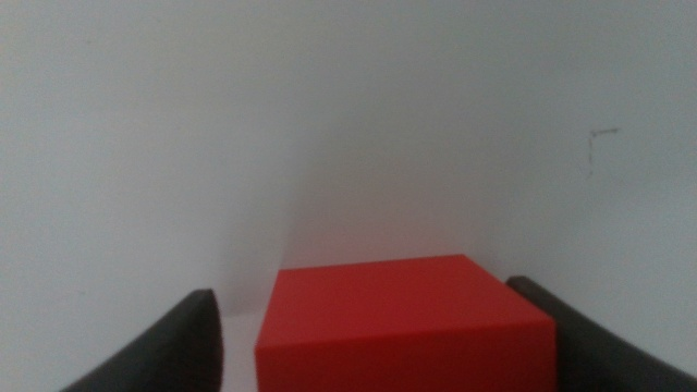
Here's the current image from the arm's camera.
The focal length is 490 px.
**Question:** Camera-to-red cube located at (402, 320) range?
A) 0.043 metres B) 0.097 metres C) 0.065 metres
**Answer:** B

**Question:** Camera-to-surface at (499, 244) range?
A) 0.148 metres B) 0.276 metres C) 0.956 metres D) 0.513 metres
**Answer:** A

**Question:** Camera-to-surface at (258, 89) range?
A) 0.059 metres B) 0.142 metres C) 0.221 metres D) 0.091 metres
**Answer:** B

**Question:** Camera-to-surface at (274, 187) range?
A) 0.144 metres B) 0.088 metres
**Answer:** A

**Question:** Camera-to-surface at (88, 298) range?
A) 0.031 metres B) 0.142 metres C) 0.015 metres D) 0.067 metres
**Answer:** B

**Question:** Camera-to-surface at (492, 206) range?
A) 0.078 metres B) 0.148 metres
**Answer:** B

